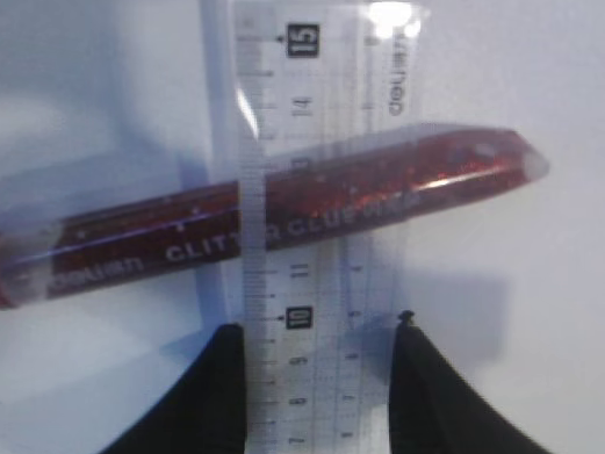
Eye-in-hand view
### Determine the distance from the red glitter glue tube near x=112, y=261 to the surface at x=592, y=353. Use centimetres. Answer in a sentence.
The distance is about 10.2 cm.

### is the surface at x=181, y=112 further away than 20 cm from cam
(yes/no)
no

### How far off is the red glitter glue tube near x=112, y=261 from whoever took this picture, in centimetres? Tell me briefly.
9.7 cm.

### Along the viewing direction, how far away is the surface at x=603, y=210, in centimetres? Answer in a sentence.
That's 11.4 cm.

